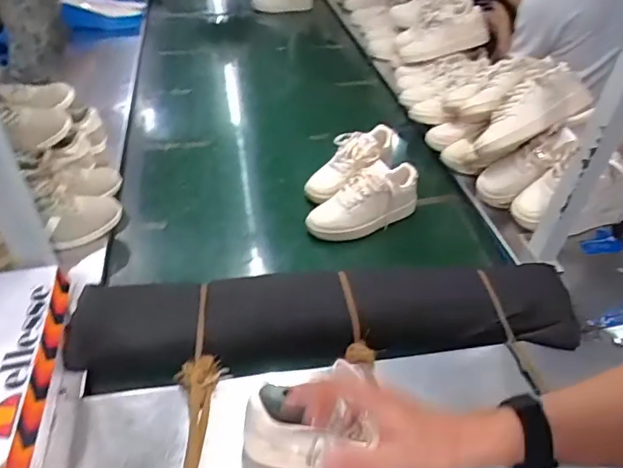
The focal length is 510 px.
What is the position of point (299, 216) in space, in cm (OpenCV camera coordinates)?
(-2.7, -3.8, 114.1)

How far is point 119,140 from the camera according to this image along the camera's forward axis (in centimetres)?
122.2

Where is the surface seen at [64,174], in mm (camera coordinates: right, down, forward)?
(-471, -113, 979)

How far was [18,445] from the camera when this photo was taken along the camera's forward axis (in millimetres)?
553

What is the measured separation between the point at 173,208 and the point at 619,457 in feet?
2.99

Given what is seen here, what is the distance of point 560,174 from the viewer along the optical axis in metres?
0.94

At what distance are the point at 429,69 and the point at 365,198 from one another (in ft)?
1.77

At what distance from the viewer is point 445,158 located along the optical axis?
1.18 metres

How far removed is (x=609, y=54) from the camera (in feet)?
4.03

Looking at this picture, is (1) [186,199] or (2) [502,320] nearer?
(2) [502,320]

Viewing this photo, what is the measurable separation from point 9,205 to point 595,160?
2.825 feet

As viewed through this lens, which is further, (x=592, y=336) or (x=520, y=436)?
(x=592, y=336)

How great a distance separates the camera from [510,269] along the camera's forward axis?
929 millimetres

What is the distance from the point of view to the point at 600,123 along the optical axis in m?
0.76

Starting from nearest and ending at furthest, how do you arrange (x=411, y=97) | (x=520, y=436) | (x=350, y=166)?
(x=520, y=436) < (x=350, y=166) < (x=411, y=97)

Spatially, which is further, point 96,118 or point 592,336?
point 96,118

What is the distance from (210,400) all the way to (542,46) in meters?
1.13

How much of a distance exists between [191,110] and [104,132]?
407 mm

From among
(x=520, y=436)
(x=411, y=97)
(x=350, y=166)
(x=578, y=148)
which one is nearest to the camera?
(x=520, y=436)

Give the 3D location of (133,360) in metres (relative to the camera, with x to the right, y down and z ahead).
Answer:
(-0.276, 0.196, 0.796)

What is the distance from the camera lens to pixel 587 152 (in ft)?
2.66

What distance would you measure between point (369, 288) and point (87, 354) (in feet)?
1.48

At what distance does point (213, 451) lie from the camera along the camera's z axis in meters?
0.68
